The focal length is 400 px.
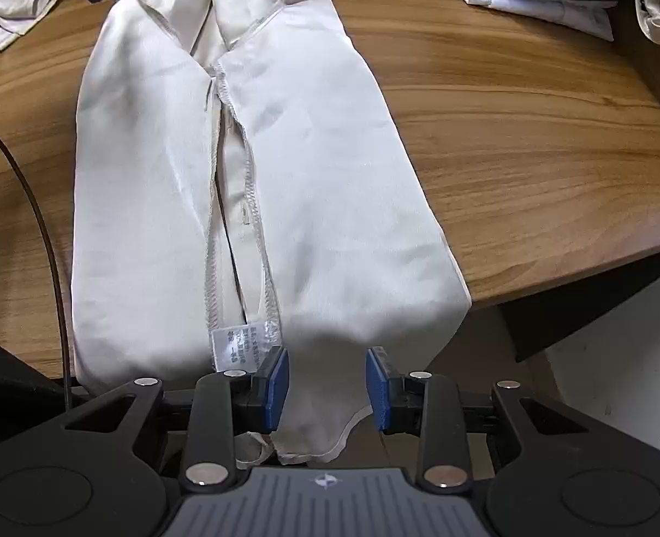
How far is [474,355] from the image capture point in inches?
41.98

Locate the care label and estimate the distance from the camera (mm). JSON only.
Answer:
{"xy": [238, 342], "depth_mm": 220}

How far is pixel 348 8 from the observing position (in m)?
0.425

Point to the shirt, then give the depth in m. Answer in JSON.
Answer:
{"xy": [295, 154], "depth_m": 0.288}

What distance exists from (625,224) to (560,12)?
410 millimetres

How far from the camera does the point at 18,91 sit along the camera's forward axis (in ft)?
1.032

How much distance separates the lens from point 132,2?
1.092ft

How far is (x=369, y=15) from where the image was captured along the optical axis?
422 millimetres

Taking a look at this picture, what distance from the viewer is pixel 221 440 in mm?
67

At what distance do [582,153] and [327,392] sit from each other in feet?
1.164

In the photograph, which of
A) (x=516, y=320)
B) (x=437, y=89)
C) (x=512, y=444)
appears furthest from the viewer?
(x=516, y=320)

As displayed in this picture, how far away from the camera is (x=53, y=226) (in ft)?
0.828

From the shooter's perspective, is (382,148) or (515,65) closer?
(382,148)

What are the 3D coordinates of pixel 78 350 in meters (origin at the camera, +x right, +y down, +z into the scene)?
(-0.153, 0.051, 0.209)

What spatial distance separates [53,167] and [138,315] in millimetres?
169

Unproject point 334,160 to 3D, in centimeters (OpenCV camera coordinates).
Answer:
(0.4, -8.0, 29.2)

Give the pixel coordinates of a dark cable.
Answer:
(26, 186)

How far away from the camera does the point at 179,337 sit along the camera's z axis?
22.2 centimetres

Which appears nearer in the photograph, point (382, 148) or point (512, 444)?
point (512, 444)

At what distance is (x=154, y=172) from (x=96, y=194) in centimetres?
4.7
